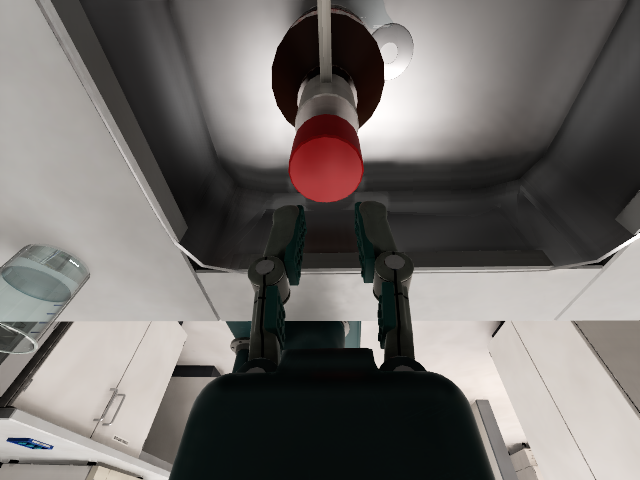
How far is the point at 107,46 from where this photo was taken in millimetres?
248

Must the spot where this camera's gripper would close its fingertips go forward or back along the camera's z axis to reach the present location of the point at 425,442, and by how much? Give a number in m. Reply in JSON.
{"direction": "back", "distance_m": 0.073}

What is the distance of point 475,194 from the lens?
1.616 feet

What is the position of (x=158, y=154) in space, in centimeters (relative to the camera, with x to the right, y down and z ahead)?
(-18.4, -9.7, 31.8)

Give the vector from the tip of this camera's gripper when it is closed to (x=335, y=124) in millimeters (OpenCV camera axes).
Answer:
(4, -57, 25)

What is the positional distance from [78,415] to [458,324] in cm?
229.0

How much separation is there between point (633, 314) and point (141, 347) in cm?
197.4

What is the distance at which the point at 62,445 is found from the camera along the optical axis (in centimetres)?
118.1

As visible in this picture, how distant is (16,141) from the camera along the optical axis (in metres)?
0.262

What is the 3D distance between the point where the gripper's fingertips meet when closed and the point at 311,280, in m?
0.277

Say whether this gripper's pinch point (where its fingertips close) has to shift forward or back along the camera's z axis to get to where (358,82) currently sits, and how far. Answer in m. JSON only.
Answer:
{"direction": "forward", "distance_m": 0.118}

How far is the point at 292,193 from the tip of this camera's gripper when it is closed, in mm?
416

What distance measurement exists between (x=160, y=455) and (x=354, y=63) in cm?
302.8

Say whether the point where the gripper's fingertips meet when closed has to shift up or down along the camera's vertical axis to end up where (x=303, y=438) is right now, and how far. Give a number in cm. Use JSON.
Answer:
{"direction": "down", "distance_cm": 3.8}

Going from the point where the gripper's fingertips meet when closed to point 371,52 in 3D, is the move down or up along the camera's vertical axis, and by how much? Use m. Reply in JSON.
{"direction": "up", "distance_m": 0.161}

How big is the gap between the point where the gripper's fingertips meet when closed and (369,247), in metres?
0.024

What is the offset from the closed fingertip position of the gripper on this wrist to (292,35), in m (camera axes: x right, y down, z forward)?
(-0.028, -0.173, 0.121)

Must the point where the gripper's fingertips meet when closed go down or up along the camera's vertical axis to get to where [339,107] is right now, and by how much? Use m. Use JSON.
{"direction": "up", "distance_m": 0.083}

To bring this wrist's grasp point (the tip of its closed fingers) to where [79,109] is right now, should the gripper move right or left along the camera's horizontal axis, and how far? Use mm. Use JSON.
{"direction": "left", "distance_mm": 211}

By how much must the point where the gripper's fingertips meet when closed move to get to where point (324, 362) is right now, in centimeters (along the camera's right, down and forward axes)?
(-0.3, 3.1, -5.8)
